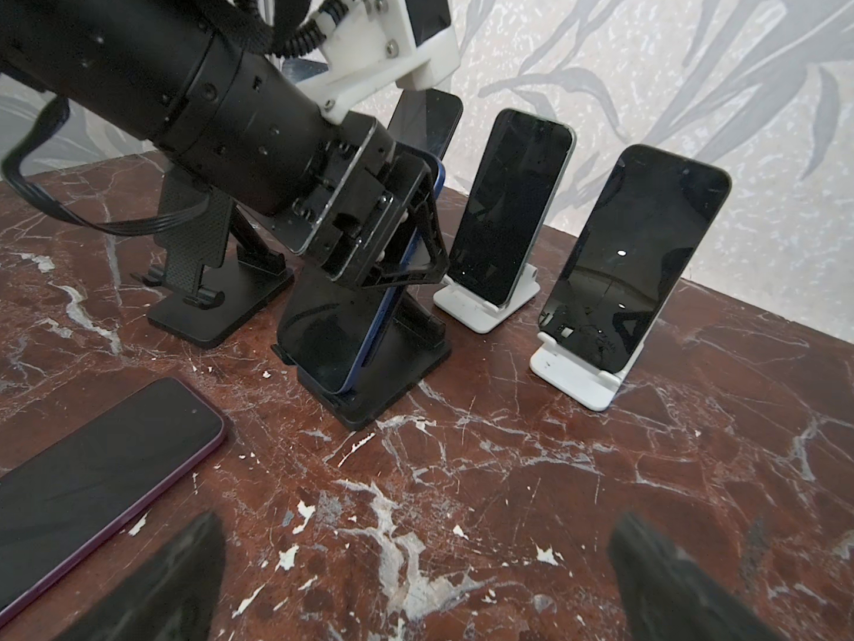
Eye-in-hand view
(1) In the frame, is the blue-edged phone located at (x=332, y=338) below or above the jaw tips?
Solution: The blue-edged phone located at (x=332, y=338) appears above the jaw tips in the frame.
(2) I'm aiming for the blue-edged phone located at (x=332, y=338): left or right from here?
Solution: The blue-edged phone located at (x=332, y=338)? left.
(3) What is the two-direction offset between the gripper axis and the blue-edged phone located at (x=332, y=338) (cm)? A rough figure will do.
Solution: Move the gripper 5 cm left and 4 cm down.
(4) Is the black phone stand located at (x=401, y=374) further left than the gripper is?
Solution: Yes.
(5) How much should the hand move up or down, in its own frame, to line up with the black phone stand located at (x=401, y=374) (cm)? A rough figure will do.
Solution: Shift 10 cm down.
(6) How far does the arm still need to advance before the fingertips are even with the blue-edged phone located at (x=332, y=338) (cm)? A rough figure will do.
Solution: 15 cm ahead.
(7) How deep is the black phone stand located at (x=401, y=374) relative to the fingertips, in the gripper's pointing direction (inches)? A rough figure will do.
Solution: Around 8 in to go.
